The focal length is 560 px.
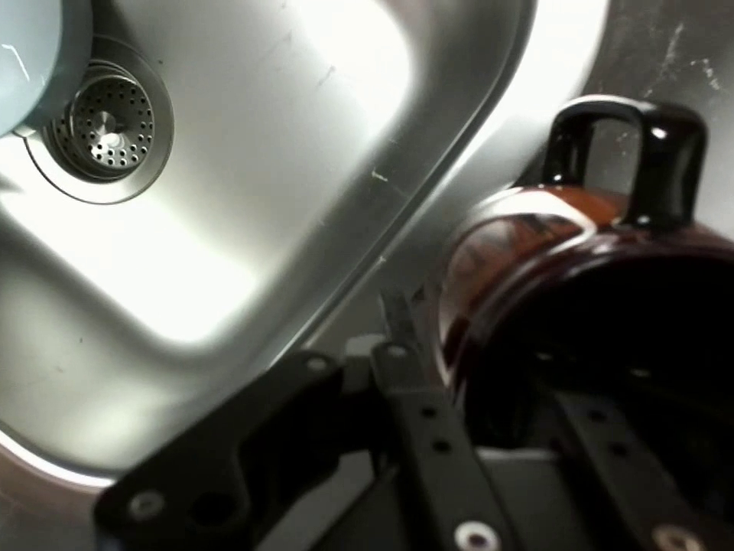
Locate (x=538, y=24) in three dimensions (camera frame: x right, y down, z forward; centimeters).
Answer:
(7.0, -10.3, 23.6)

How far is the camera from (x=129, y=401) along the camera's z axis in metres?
0.351

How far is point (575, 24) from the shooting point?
0.776ft

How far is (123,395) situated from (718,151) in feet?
1.321

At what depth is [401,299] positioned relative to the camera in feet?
0.527

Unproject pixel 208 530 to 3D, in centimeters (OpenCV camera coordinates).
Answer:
(-2.4, 3.9, 8.5)

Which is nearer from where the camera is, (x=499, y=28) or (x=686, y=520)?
(x=686, y=520)

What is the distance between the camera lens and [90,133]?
39.7 cm

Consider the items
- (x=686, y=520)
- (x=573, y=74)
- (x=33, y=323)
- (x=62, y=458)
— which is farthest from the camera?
(x=33, y=323)

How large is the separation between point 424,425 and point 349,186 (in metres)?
0.305

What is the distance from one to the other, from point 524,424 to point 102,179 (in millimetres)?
376

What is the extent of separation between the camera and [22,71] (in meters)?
0.382

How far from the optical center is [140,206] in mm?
405

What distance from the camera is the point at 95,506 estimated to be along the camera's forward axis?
0.079 meters

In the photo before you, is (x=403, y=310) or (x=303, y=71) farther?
(x=303, y=71)

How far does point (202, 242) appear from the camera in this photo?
406mm

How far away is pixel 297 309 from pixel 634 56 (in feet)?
0.873

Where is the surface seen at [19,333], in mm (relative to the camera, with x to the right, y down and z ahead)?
(-228, 38, 351)

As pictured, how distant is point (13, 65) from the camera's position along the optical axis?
1.251ft

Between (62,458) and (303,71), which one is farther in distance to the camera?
(303,71)

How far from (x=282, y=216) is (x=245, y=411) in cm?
30.3

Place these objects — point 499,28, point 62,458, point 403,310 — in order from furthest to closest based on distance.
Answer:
point 499,28
point 62,458
point 403,310

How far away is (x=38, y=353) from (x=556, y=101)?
331 mm
